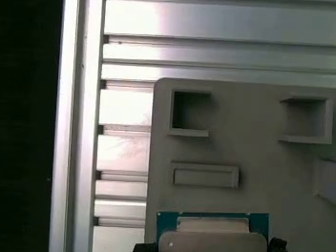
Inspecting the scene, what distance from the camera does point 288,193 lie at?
32.0cm

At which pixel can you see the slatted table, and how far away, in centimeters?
(266, 2), 32.7 centimeters

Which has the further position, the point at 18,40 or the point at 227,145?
the point at 18,40

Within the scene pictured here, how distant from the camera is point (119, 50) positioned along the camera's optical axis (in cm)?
33.6

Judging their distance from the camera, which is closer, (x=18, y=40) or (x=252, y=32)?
(x=252, y=32)

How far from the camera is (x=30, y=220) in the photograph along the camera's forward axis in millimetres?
1194

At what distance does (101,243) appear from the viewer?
1.105 ft

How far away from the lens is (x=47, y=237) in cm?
119.2

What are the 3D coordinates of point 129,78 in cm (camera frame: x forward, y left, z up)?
(33.5, 3.4, 4.2)

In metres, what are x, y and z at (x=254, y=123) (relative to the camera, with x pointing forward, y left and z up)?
(0.322, -0.074, 0.002)

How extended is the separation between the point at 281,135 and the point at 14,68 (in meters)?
1.062

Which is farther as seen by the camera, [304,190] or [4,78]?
[4,78]

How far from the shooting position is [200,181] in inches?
12.39

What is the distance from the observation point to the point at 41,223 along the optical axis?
1.192 meters

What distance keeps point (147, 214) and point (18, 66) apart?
1.010 meters

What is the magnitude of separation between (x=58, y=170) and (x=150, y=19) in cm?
15.5

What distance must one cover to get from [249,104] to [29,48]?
1.027m

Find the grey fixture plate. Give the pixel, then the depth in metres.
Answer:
[266,154], 0.321 metres

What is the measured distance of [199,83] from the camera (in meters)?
0.326
